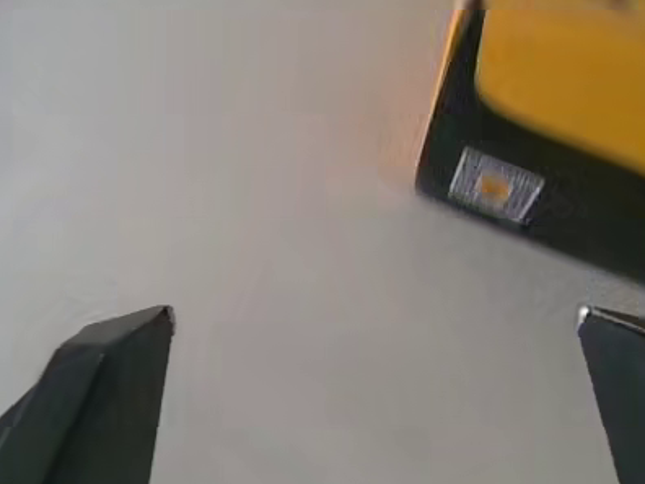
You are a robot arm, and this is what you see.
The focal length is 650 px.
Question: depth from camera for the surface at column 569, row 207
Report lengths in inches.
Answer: About 7.2 inches.

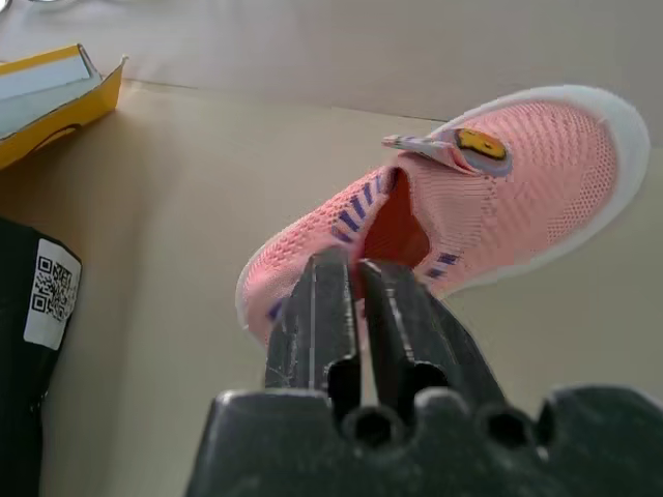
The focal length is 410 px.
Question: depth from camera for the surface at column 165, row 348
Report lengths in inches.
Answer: About 7.6 inches.

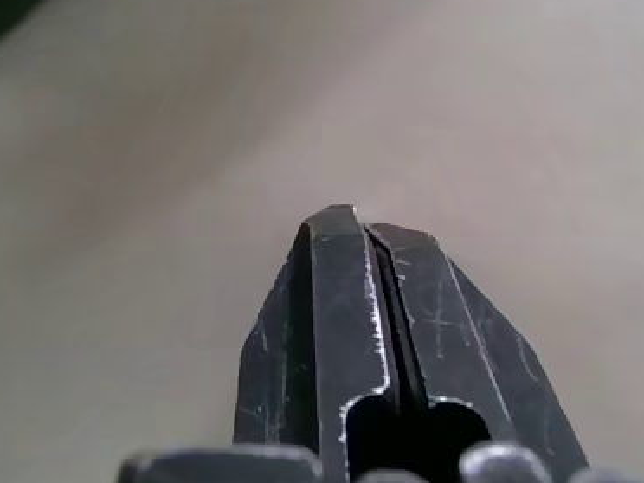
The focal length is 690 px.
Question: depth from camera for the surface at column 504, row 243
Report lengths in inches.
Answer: About 4.3 inches.

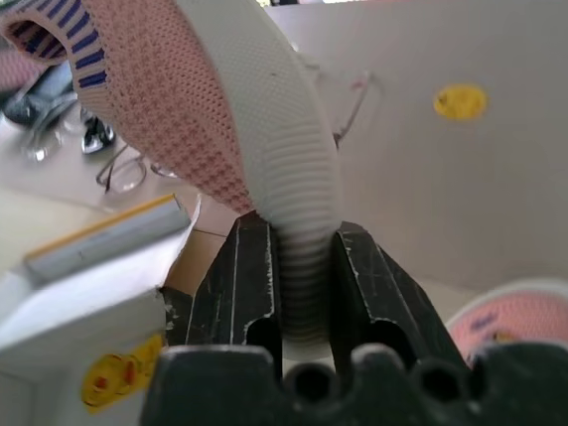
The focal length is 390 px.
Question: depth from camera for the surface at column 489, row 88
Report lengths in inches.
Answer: About 15.4 inches.

